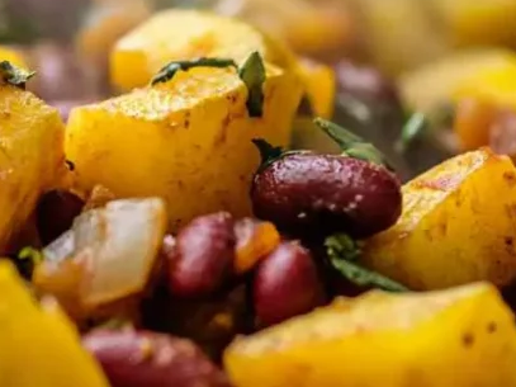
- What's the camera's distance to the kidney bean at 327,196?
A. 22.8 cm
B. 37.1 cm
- A
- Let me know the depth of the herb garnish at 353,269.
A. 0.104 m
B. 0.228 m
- B
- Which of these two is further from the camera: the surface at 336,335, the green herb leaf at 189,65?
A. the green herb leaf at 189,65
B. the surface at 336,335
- A
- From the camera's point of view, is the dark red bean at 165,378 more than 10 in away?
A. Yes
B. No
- B
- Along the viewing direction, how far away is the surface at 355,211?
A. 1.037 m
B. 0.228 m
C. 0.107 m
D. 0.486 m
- B
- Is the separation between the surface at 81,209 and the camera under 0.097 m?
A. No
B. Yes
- A
